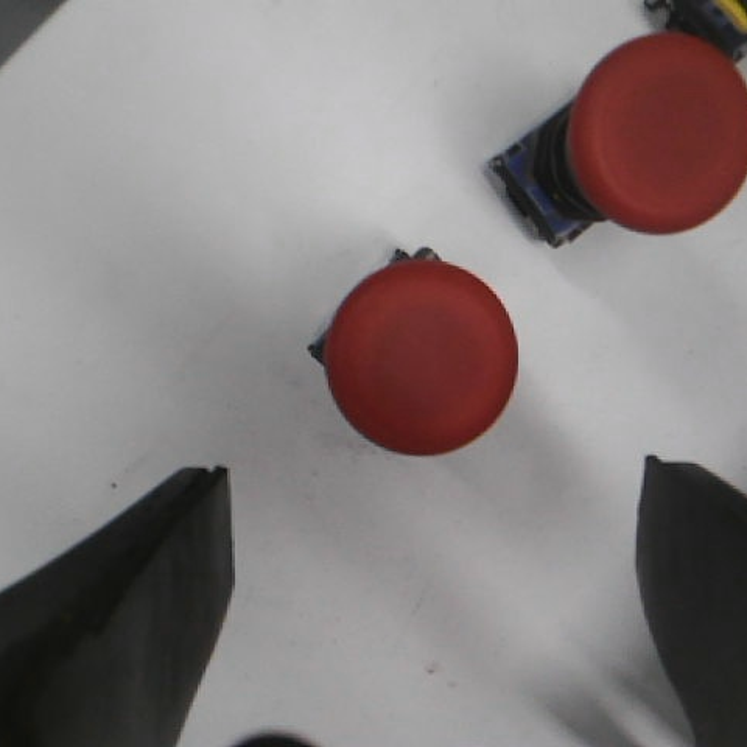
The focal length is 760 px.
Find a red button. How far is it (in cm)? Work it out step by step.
Location: (422, 343)
Endpoints: (354, 289), (489, 425)
Size in the image = √((489 - 354)² + (425 - 289)²) = 192 px
True size ≈ 3.8 cm
Distance = focal length · true size / size in the image = 760 · 3.8 / 192 = 15.0 cm
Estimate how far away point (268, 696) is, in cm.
22.5
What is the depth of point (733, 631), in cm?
8.9
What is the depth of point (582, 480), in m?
0.236
